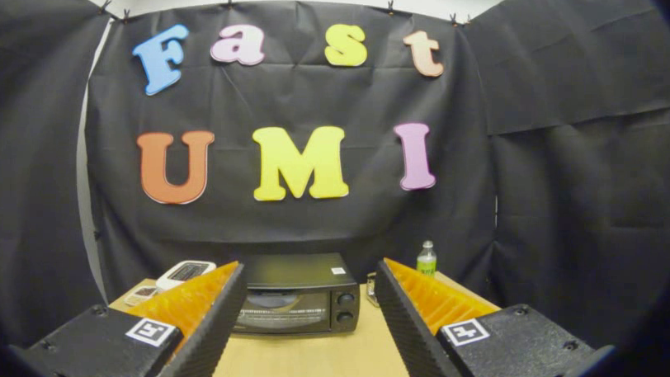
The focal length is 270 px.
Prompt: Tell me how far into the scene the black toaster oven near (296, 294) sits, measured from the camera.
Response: Somewhere near 52.9 centimetres.

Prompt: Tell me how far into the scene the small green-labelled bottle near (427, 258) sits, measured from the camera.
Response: Somewhere near 74.0 centimetres.

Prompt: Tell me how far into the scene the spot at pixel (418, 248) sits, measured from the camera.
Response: Somewhere near 103.3 centimetres.

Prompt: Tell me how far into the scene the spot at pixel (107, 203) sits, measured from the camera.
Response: Somewhere near 72.7 centimetres.

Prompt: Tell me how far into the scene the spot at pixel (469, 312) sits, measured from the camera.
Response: Somewhere near 8.7 centimetres.

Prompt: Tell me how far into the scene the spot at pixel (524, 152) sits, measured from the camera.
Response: Somewhere near 90.0 centimetres.

